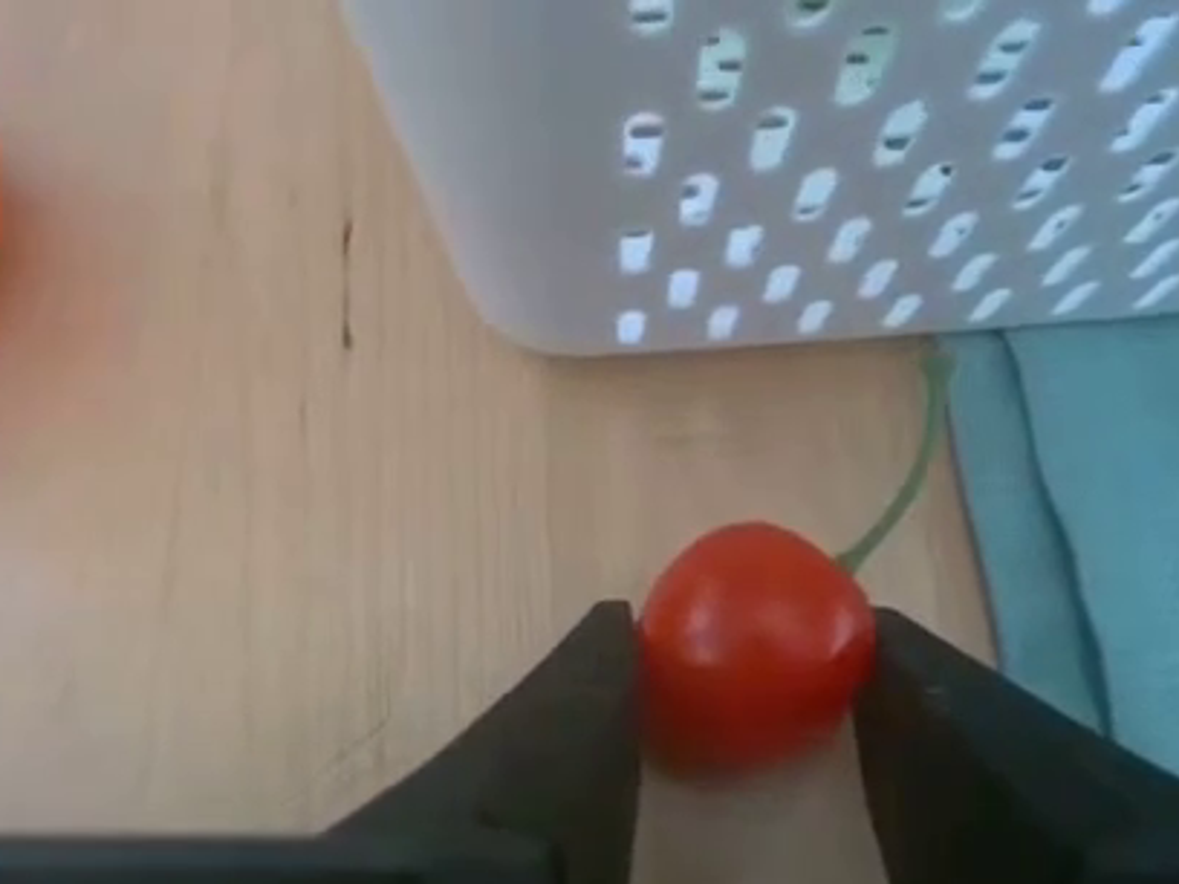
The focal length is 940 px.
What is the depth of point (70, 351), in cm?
12.3
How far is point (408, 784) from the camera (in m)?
0.066
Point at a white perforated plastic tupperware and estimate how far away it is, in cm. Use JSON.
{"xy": [729, 171], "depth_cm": 8.4}
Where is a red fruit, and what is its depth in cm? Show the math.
Location: (755, 622)
Endpoints: (757, 524), (757, 764)
Size in the image = 764 - 524 = 240 px
Actual size ≈ 2.5 cm
Depth = focal length * actual size / size in the image = 940 * 2.5 / 240 = 9.8 cm
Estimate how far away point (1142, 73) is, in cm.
7.6
